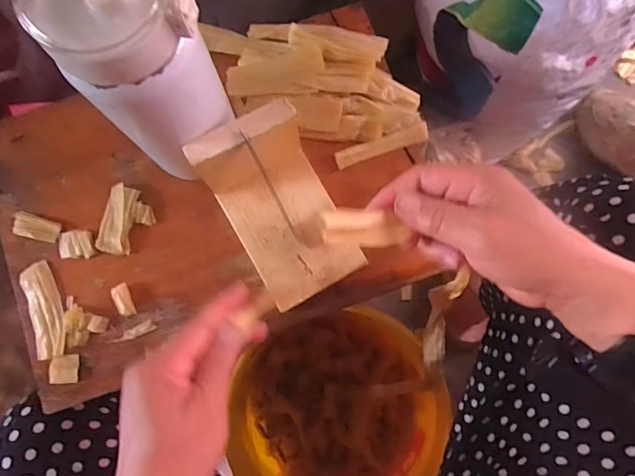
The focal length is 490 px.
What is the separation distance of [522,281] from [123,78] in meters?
0.232

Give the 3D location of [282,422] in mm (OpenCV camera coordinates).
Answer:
(-46, 248, 654)

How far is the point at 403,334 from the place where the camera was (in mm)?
611

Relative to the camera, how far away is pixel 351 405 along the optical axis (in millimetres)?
636

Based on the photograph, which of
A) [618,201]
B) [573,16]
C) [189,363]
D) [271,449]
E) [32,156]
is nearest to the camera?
[189,363]

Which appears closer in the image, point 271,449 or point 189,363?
point 189,363

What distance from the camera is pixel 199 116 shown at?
1.021 ft

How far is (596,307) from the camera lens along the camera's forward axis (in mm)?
265

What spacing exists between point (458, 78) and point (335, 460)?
56.6 cm

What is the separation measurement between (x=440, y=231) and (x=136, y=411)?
0.199 meters

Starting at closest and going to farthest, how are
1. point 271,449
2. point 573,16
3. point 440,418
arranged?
1. point 573,16
2. point 440,418
3. point 271,449

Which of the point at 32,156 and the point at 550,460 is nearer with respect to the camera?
the point at 550,460

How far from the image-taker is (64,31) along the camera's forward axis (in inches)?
8.49

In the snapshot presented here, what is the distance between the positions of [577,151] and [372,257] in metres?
0.633

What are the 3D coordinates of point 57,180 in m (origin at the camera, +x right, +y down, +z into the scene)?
(-0.214, -0.047, 0.402)

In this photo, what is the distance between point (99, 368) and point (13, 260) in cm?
11.2

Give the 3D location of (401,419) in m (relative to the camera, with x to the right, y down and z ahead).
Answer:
(0.111, 0.240, 0.644)

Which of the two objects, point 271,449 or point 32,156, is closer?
point 32,156

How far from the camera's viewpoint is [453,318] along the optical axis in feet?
2.522

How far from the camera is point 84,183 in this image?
40.9 centimetres

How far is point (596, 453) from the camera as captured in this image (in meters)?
0.343

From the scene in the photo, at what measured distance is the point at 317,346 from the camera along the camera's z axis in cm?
66.8

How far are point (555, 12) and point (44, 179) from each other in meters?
0.501
